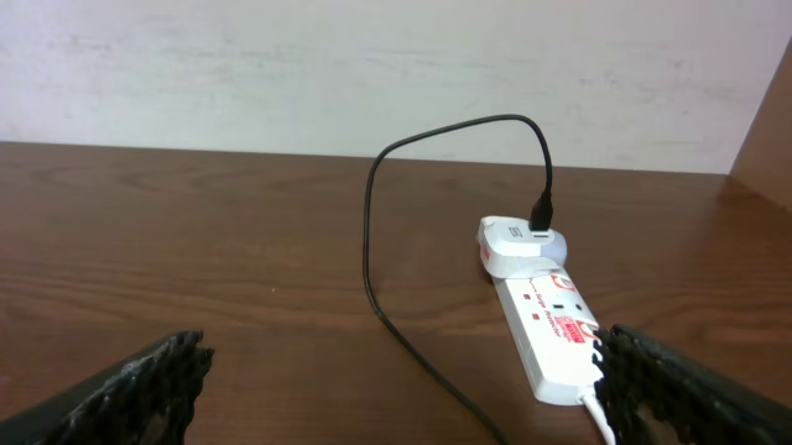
How long is the white adapter at (524, 254) at its longest point? 0.157 m
